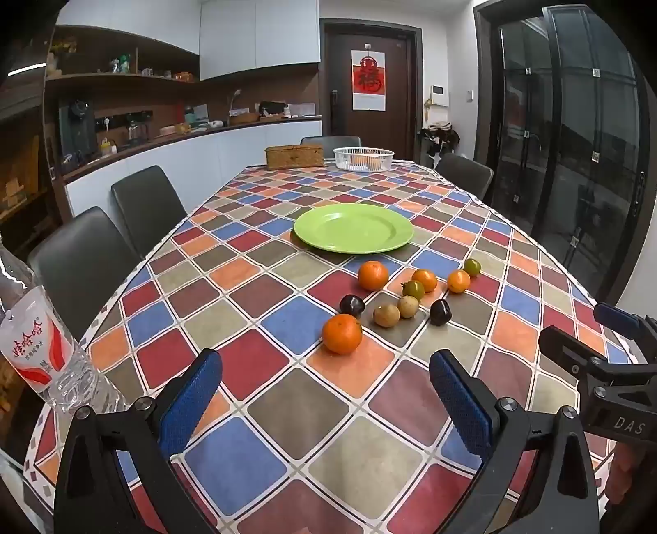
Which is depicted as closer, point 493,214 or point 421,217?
point 421,217

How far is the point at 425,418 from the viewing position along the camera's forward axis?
182 millimetres

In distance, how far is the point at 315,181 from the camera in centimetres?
80.6

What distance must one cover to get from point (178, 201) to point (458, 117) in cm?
233.9

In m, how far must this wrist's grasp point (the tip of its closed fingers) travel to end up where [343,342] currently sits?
0.105

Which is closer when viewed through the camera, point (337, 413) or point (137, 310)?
point (337, 413)

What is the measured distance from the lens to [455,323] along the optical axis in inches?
10.72

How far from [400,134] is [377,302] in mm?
2549

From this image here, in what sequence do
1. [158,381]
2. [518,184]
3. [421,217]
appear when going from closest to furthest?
1. [158,381]
2. [421,217]
3. [518,184]

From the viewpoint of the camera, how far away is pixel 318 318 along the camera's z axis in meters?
0.289

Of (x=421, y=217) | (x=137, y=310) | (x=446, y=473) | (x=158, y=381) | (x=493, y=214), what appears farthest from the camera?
(x=493, y=214)

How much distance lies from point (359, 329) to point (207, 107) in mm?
2546

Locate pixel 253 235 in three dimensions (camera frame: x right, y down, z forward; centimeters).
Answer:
(-14.3, -8.7, 47.8)

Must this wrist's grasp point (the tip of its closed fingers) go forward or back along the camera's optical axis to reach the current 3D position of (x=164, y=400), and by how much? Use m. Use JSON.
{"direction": "back", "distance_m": 0.066}

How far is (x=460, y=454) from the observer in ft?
0.488

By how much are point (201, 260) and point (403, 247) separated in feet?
1.163

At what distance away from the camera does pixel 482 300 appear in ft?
0.993

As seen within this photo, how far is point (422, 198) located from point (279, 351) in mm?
607

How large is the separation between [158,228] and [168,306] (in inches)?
33.47

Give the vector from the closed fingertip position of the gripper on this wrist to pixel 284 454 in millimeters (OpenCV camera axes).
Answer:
(-32, 104, 32)

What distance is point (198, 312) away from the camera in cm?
29.9

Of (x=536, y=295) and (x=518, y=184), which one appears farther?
(x=518, y=184)

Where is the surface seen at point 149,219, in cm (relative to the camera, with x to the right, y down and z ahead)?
(-76.5, -26.0, 88.3)

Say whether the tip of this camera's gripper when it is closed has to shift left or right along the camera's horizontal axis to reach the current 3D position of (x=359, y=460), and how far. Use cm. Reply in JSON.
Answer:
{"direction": "right", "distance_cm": 2.7}

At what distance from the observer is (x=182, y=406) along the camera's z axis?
2.71 inches

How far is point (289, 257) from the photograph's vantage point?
0.403 m

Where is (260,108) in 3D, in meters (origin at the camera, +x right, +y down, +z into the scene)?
(-0.586, -1.526, 1.832)
